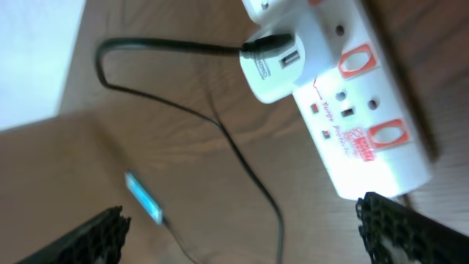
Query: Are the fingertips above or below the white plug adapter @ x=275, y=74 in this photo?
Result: below
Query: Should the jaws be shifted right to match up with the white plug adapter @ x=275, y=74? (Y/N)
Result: Y
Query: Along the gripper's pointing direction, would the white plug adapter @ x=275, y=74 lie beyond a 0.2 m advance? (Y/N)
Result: N
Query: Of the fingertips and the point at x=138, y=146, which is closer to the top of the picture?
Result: the point at x=138, y=146
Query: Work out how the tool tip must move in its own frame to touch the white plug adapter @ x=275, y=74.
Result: right: 0.029 m / up: 0.039 m / forward: 0.089 m
